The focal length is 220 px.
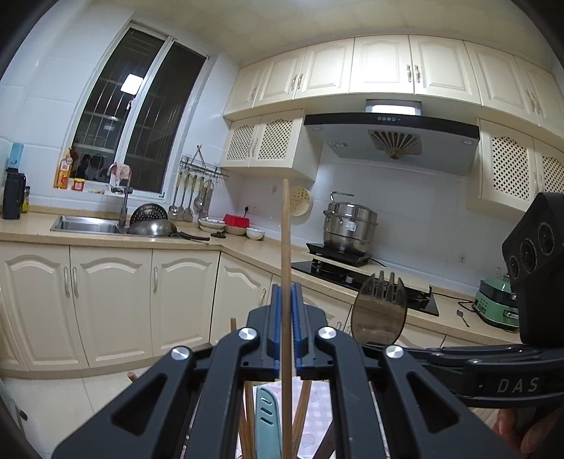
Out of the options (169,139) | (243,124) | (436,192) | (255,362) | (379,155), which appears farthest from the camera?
(243,124)

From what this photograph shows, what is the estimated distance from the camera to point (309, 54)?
44.42 inches

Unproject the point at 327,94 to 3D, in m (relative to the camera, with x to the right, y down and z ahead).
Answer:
(0.250, -0.821, 1.053)

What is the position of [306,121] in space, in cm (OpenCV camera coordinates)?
(11.9, -61.7, 105.3)

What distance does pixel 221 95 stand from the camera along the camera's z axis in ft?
5.097

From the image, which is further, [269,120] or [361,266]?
[269,120]

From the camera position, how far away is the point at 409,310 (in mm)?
692

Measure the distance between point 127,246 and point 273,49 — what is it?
1755 millimetres

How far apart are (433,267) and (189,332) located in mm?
1557

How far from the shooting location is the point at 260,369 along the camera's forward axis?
6.7cm

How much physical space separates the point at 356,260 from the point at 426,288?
0.355m

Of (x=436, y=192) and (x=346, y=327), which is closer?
(x=346, y=327)

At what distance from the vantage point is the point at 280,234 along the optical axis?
1.736m

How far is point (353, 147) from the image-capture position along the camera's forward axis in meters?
1.239

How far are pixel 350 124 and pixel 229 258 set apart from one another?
0.968m

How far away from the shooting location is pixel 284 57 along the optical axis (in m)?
1.262

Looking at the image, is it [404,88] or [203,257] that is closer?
[404,88]

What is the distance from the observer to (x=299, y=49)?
1176mm

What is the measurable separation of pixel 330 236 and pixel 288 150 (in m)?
0.632

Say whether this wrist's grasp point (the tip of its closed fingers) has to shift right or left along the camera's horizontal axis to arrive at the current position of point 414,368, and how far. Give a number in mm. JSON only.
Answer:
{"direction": "right", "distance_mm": 45}

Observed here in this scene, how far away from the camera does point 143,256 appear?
34.48 inches

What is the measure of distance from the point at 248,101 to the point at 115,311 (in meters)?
1.652

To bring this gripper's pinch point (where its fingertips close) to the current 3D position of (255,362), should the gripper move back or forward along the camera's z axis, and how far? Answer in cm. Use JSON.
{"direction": "back", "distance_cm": 6.1}

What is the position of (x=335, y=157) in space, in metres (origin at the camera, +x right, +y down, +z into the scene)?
(0.370, -0.576, 1.485)

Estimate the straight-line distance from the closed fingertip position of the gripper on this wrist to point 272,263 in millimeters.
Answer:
945

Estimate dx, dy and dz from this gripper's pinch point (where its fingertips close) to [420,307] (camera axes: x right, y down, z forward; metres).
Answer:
(0.572, 0.263, 0.616)

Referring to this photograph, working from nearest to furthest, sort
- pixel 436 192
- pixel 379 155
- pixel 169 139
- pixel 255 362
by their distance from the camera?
1. pixel 255 362
2. pixel 436 192
3. pixel 379 155
4. pixel 169 139
